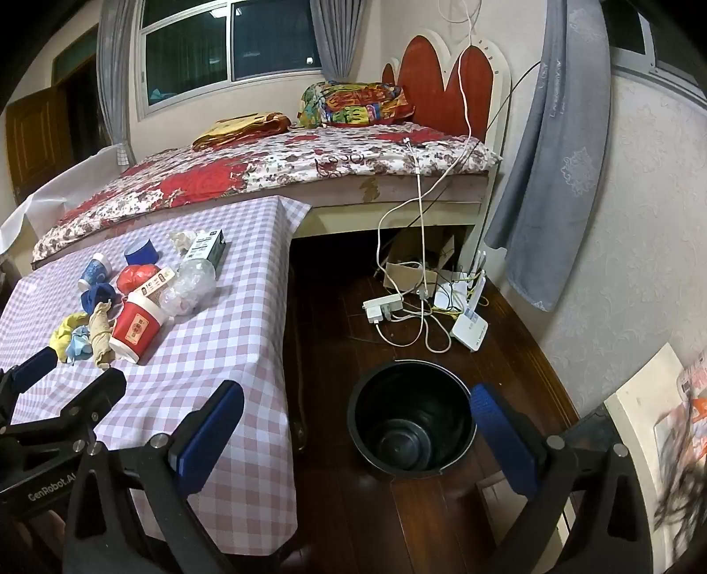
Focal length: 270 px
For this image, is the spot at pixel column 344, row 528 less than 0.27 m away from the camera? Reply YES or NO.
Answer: NO.
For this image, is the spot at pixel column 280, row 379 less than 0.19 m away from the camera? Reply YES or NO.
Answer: NO.
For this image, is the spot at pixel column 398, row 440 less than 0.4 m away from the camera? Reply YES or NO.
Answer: NO.
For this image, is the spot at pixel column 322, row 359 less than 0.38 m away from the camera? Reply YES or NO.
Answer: NO.
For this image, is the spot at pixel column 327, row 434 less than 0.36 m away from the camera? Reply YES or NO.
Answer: NO.
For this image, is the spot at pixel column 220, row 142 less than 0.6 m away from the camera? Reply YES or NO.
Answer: NO.
